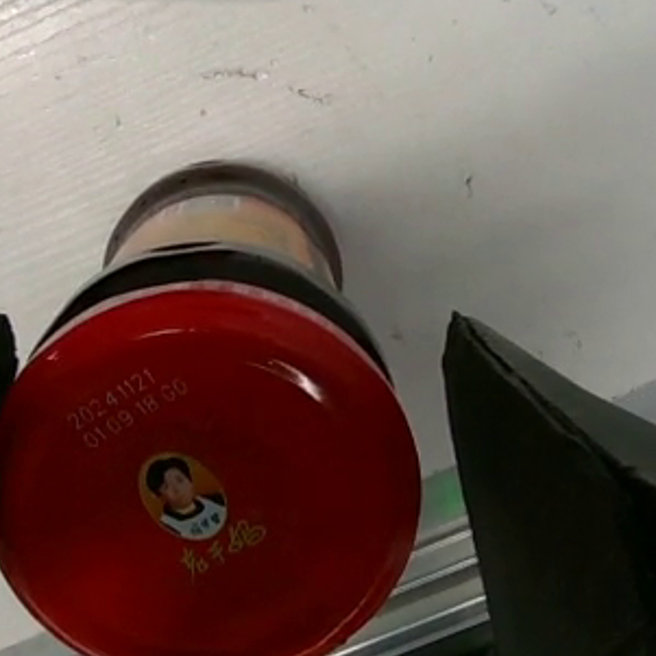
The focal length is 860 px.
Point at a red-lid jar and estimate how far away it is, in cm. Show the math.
Location: (203, 489)
Opposite edges: (52, 329), (405, 563)
Size in pixels = √((405 - 52)² + (563 - 329)²) = 424 px
Real size ≈ 6.1 cm
Distance = focal length × real size / size in pixels = 860 × 6.1 / 424 = 12.4 cm
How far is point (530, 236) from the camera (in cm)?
25.5
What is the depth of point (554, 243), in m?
0.26
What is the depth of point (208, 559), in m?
0.12
